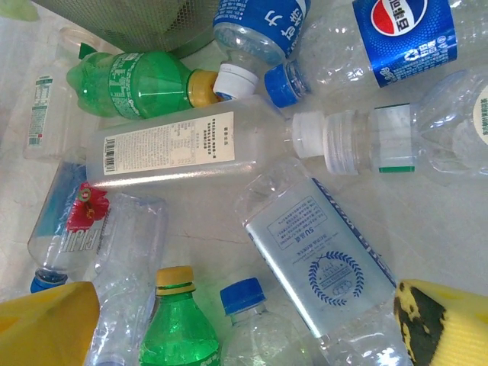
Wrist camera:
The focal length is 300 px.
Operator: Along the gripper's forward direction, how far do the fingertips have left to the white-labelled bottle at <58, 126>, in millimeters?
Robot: Around 224 mm forward.
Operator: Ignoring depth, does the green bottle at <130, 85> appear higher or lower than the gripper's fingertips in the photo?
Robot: In the photo, the green bottle at <130, 85> appears higher than the gripper's fingertips.
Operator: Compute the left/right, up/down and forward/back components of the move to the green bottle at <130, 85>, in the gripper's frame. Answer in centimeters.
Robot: Move 9.4 cm left, 3.7 cm up and 18.8 cm forward.
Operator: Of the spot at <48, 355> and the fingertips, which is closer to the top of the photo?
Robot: The fingertips are closer to the top edge than the spot at <48, 355>.
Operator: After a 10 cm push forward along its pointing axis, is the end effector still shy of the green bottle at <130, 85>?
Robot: Yes.
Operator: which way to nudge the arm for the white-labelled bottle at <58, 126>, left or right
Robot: Easy: left.
